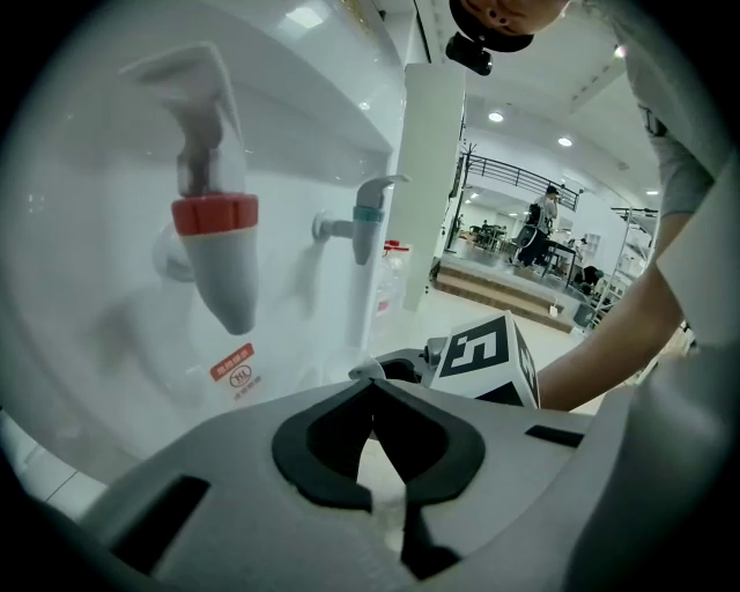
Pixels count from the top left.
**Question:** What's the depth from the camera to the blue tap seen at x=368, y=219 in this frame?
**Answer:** The blue tap seen at x=368, y=219 is at a depth of 12.2 centimeters.

